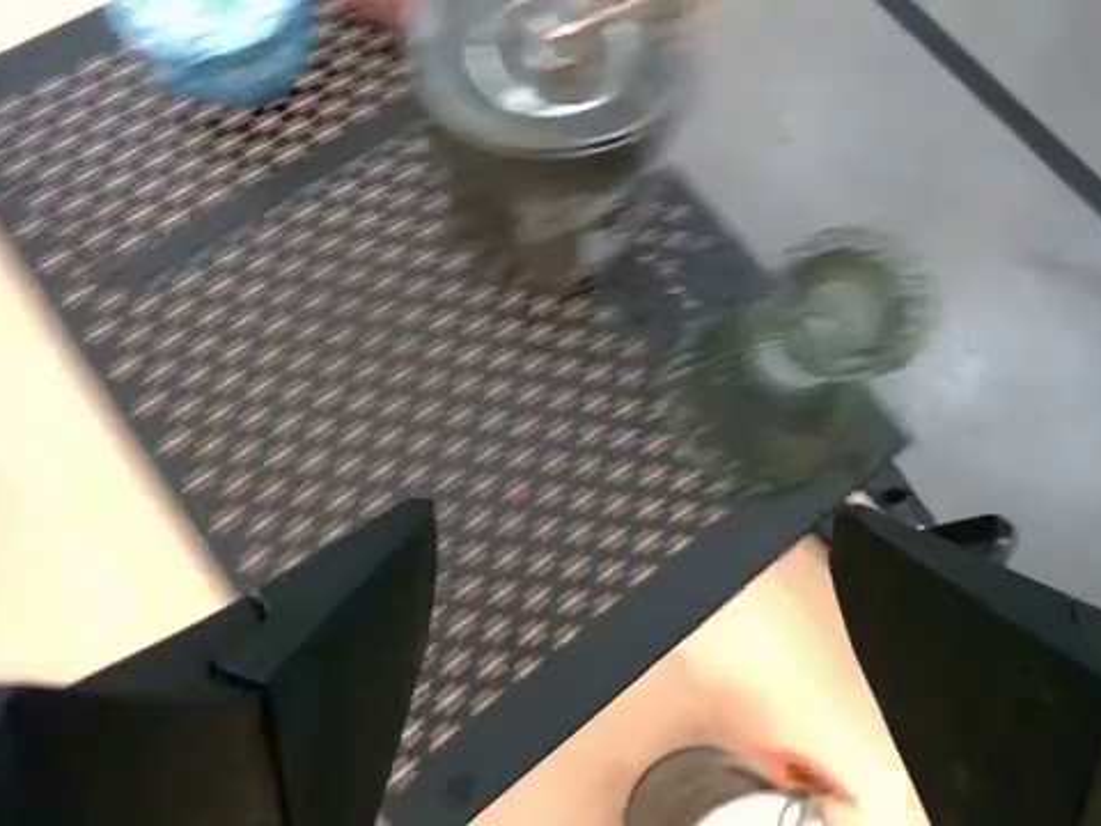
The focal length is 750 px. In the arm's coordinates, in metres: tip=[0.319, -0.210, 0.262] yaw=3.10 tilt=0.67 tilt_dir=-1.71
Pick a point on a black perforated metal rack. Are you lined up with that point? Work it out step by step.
Black perforated metal rack: at (333, 377)
Where the gripper would land if lowered straight down: (572, 597)
Offset right in the picture ~ -0.083 m
Offset up in the picture ~ 0.072 m
Picture right, in the arm's axes = (cos(yaw), sin(yaw)) = (cos(3.10), sin(3.10)) = (-0.999, 0.042)
Picture up, in the arm's axes = (-sin(yaw), cos(yaw)) = (-0.042, -0.999)
Move = offset right * picture right + offset up * picture up = -0.083 * (-0.999, 0.042) + 0.072 * (-0.042, -0.999) = (0.080, -0.075) m
Goal = tip + move = (0.319, -0.210) + (0.080, -0.075) = (0.399, -0.285) m
Length of the move = sqrt(0.080**2 + (-0.075)**2) = 0.110 m
Lined up (within 0.02 m)? 0.110 >= 0.02, so no
